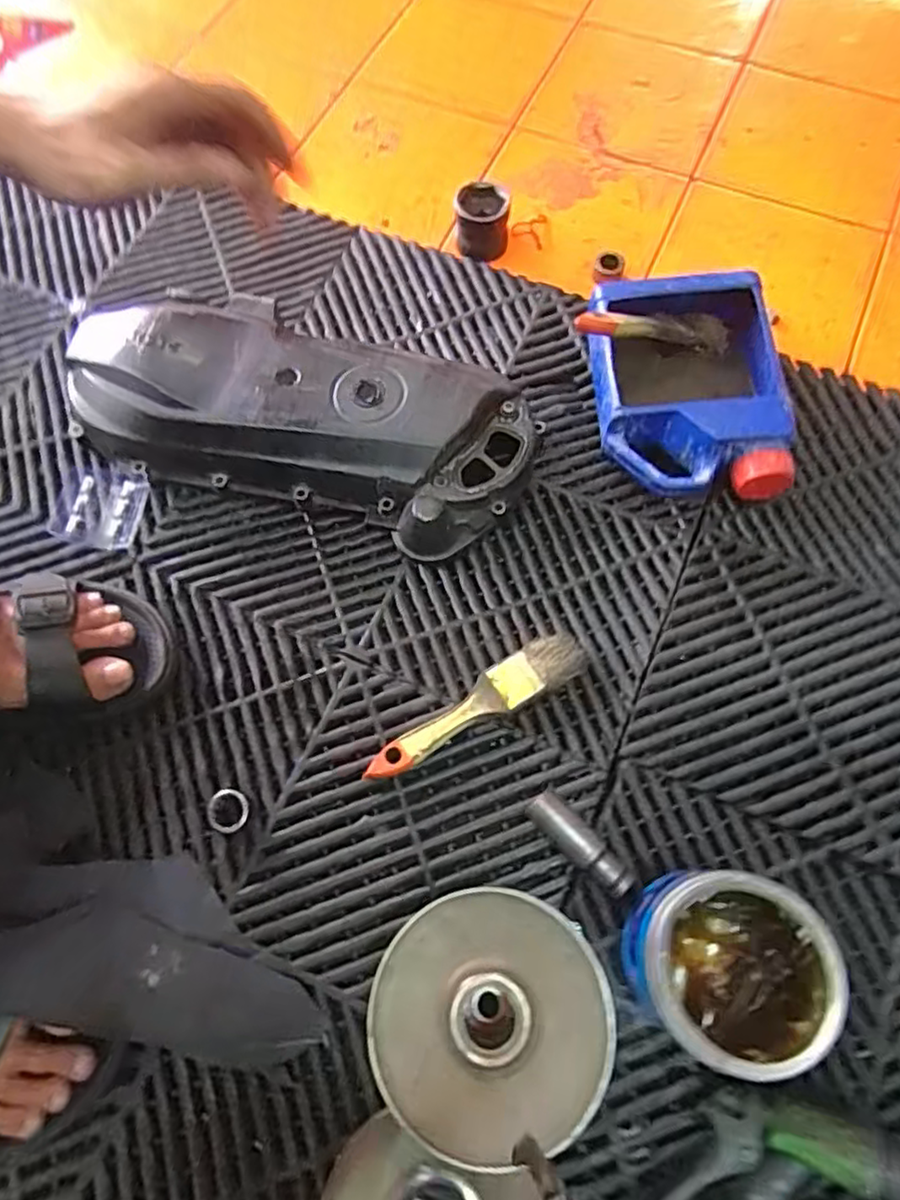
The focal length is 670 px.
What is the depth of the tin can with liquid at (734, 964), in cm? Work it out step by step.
Edge pixels: (623, 977), (848, 977)
Physical span across the line of sight ≈ 13.5 cm
Span in the image = 848 - 623 = 225 px
Distance = focal length · physical span / span in the image = 670 · 13.5 / 225 = 40.2 cm
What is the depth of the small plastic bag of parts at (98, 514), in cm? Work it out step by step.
Edge pixels: (116, 465), (87, 548)
Physical span across the line of sight ≈ 7.3 cm
Span in the image = √((116 - 87)² + (548 - 465)²) = 88 px
Distance = focal length · physical span / span in the image = 670 · 7.3 / 88 = 55.6 cm
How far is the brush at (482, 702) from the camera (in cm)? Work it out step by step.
Edge pixels: (365, 770), (584, 650)
Physical span across the line of sight ≈ 18.4 cm
Span in the image = √((584 - 365)² + (770 - 650)²) = 250 px
Distance = focal length · physical span / span in the image = 670 · 18.4 / 250 = 49.3 cm
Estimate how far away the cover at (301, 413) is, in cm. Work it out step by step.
Edge pixels: (70, 337), (527, 483)
Physical span across the line of sight ≈ 39.5 cm
Span in the image = √((527 - 70)² + (483 - 337)²) = 480 px
Distance = focal length · physical span / span in the image = 670 · 39.5 / 480 = 55.1 cm
